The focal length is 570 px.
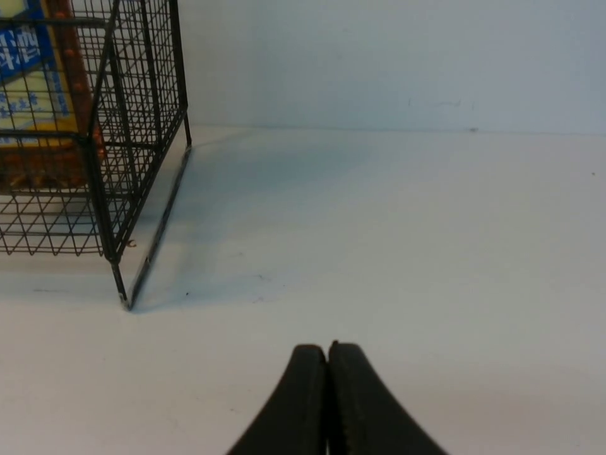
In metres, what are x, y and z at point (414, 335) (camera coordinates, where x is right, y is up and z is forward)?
(0.070, -0.068, 0.357)

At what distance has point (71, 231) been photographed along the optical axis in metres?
0.438

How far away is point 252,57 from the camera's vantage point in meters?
0.562

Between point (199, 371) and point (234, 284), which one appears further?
point (234, 284)

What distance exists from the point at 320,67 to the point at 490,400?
0.365m

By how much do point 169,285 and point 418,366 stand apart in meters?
0.175

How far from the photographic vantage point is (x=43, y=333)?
35.4 cm

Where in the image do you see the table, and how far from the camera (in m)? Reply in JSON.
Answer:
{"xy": [462, 253], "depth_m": 0.427}

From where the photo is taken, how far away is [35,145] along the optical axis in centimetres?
39.7

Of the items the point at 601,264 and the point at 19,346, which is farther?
the point at 601,264

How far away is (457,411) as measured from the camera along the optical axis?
312 millimetres

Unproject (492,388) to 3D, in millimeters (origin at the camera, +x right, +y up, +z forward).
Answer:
(108, -92, 324)

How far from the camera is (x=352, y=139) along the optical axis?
580 millimetres

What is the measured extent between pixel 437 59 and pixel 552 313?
0.286m

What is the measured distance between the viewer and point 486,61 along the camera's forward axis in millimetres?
555

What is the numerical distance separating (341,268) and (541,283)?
14.0cm

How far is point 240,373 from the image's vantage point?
0.331 meters

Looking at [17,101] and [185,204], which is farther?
[185,204]
